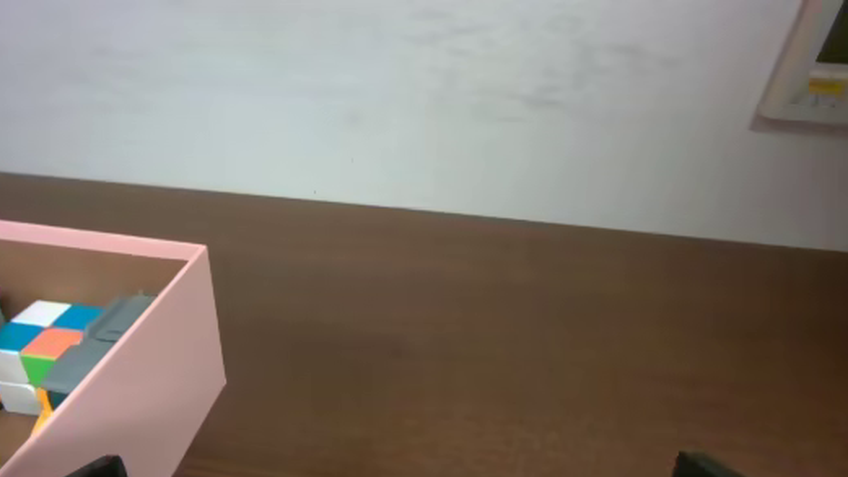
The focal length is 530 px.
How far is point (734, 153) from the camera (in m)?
0.561
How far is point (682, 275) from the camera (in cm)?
53.0
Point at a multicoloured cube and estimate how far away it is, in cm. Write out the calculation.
Location: (31, 341)
Opposite edges: (0, 395), (56, 304)
Apparent span = sqrt((56 - 0)**2 + (395 - 304)**2) = 107 px
True span ~ 6.0 cm
Distance from the camera = focal length * true span / apparent span = 530 * 6.0 / 107 = 29.7 cm
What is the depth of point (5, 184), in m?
0.598
